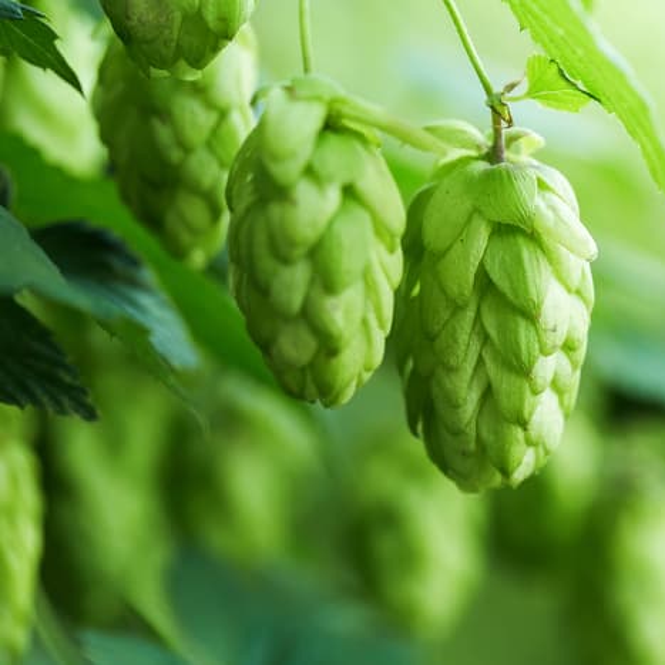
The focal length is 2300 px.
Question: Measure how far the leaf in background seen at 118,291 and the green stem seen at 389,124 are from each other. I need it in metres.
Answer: 0.054 m

